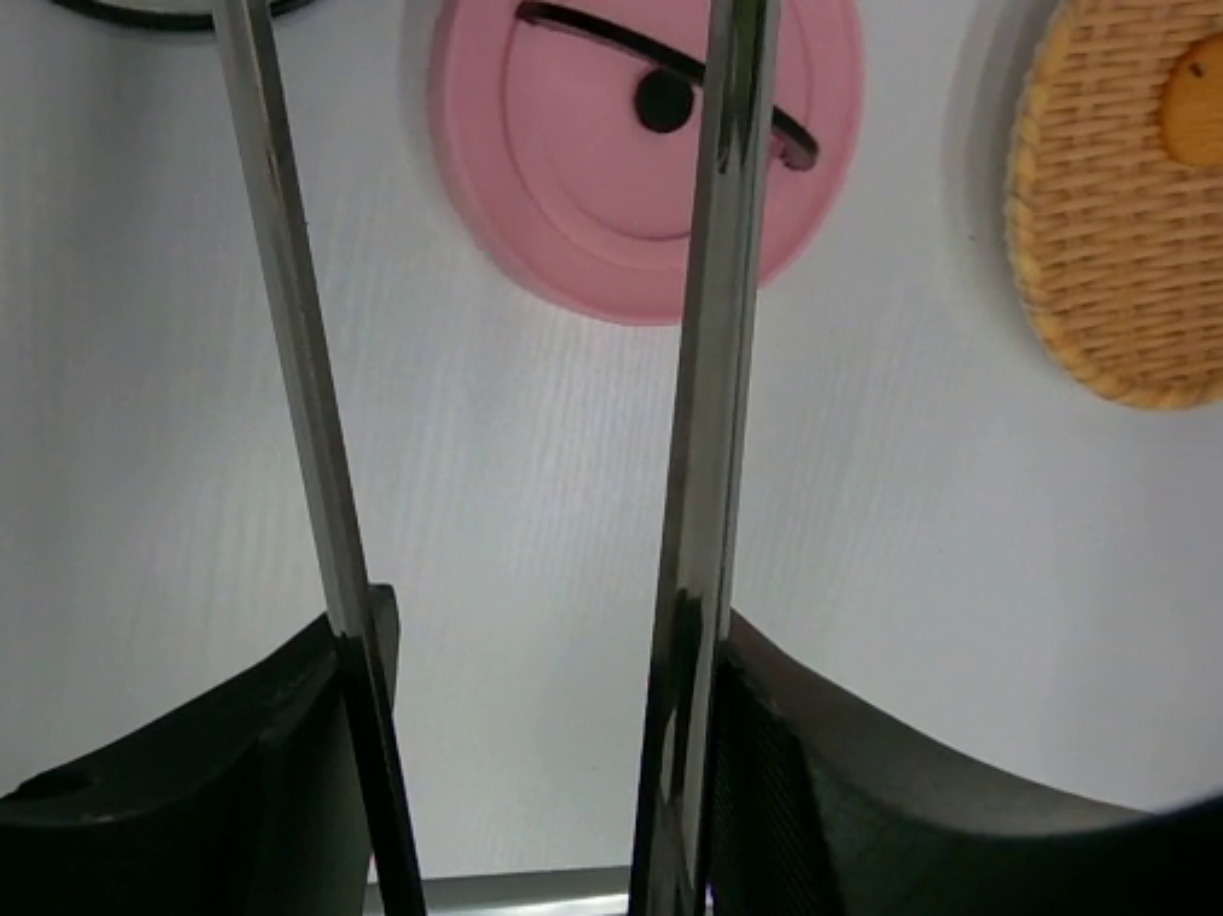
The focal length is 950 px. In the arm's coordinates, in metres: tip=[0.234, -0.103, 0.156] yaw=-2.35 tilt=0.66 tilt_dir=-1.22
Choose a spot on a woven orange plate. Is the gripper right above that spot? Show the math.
Woven orange plate: at (1149, 259)
Spot straight below the gripper: (390, 425)
Error right in the image ≈ 0.263 m
Error up in the image ≈ 0.042 m
Image right, in the arm's axes = (cos(yaw), sin(yaw)) = (cos(-2.35), sin(-2.35)) = (-0.703, -0.711)
Image up, in the arm's axes = (-sin(yaw), cos(yaw)) = (0.711, -0.703)
Move = error right * image right + error up * image up = 0.263 * (-0.703, -0.711) + 0.042 * (0.711, -0.703) = (-0.155, -0.217) m
Goal = tip + move = (0.234, -0.103) + (-0.155, -0.217) = (0.079, -0.320) m
Distance to move = sqrt((-0.155)^2 + (-0.217)^2) = 0.267 m
Lined up (within 0.02 m)? 0.267 >= 0.02, so no
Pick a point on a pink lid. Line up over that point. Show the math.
Pink lid: at (574, 194)
Spot straight below the gripper: (390, 425)
Error right in the image ≈ 0.049 m
Error up in the image ≈ 0.064 m
Image right, in the arm's axes = (cos(yaw), sin(yaw)) = (cos(-2.35), sin(-2.35)) = (-0.703, -0.711)
Image up, in the arm's axes = (-sin(yaw), cos(yaw)) = (0.711, -0.703)
Move = error right * image right + error up * image up = 0.049 * (-0.703, -0.711) + 0.064 * (0.711, -0.703) = (0.011, -0.080) m
Goal = tip + move = (0.234, -0.103) + (0.011, -0.080) = (0.245, -0.183) m
Distance to move = sqrt(0.011^2 + (-0.080)^2) = 0.081 m
Lined up before moving (within 0.02 m)? 0.081 >= 0.02, so no
